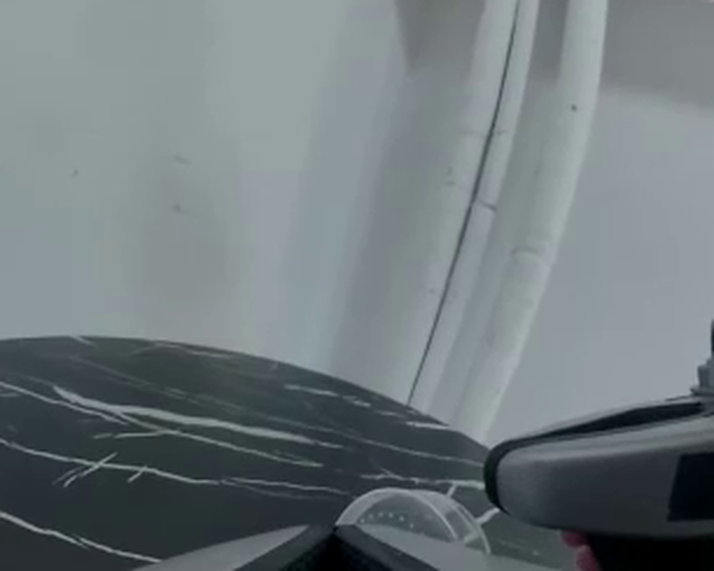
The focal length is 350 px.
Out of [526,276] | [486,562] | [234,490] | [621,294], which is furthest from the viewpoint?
[621,294]

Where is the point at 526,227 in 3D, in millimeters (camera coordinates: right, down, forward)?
(322, -118, 660)

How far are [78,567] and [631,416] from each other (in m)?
0.28

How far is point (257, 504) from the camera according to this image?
0.708ft

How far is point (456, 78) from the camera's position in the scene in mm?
926

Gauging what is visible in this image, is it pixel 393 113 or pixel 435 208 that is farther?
pixel 393 113

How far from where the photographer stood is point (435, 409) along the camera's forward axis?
727 mm

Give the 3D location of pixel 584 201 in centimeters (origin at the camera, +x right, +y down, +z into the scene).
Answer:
(53.5, -21.3, 78.1)

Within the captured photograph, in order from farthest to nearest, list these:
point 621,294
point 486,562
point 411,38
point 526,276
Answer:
point 411,38 > point 621,294 > point 526,276 > point 486,562

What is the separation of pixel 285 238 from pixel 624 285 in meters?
0.77

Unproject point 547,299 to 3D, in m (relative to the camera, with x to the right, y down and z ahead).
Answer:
(0.444, 0.021, 0.787)

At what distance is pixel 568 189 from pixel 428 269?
316mm

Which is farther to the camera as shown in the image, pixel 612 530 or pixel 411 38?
pixel 411 38

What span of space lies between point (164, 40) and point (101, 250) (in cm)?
32.1

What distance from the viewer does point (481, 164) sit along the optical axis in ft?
2.35

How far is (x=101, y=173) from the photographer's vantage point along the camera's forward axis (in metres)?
0.41

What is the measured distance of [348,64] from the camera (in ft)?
2.56

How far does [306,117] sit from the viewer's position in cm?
71.4

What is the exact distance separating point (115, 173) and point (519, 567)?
56.8cm

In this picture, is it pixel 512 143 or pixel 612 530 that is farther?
pixel 512 143

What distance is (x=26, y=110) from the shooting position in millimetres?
307

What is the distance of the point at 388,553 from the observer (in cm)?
8.0

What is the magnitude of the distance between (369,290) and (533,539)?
29.25 inches
